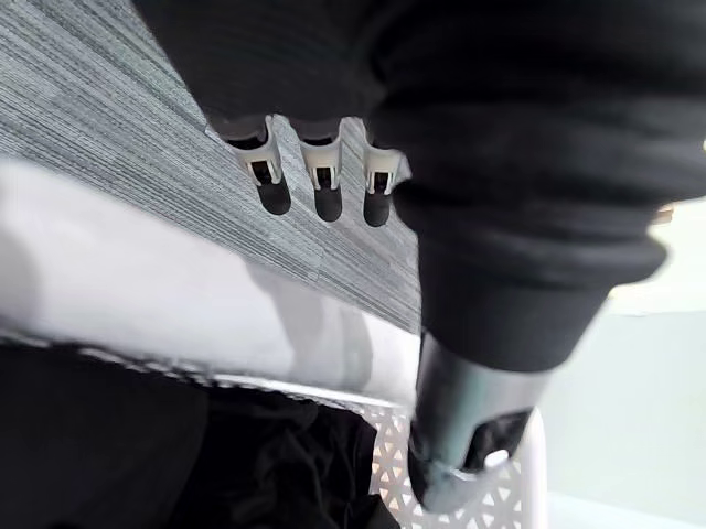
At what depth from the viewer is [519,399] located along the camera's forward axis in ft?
0.249

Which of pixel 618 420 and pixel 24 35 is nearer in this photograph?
pixel 24 35

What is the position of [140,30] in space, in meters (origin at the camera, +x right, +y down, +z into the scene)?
(-0.372, -0.416, 0.562)

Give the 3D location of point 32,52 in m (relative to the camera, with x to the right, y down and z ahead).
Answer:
(-0.448, -0.306, 0.445)

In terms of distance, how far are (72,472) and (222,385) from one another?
3.7 cm

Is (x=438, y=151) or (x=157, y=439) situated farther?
(x=157, y=439)

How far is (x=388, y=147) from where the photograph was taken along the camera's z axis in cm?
6.4

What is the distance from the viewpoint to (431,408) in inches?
3.35

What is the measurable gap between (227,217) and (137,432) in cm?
62.7

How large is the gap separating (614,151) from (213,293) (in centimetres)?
9.6

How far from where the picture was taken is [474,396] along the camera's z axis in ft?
0.246

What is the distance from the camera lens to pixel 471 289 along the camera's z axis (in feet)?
0.205

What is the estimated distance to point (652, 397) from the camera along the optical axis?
0.986 m

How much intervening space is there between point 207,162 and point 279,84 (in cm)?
65.2

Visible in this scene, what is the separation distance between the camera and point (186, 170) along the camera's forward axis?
60.3cm

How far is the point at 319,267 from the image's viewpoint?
2.765 ft

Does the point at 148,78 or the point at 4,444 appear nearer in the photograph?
the point at 4,444
